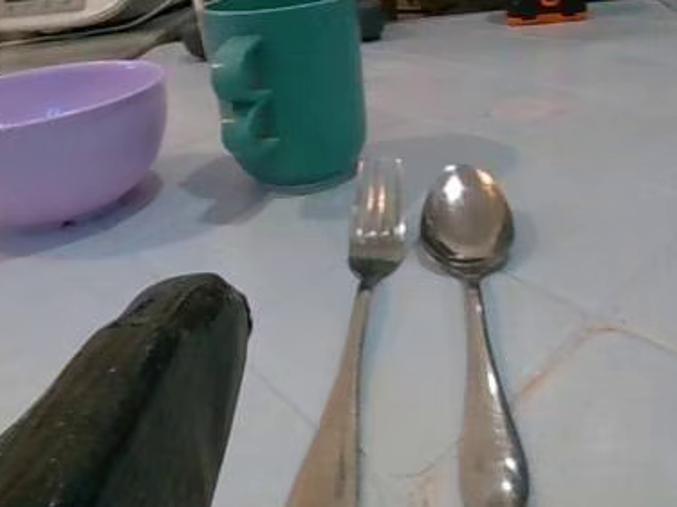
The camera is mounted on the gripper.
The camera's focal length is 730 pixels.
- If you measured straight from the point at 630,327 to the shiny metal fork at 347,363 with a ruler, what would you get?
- 4.0 inches
